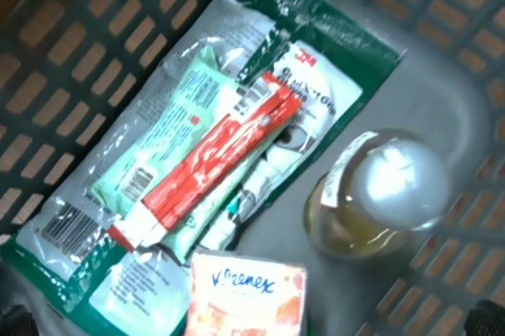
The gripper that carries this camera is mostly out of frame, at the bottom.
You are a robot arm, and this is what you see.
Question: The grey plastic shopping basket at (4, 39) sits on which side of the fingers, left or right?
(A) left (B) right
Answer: A

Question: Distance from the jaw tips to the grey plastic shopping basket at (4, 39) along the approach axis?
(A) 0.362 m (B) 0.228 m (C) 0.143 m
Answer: C

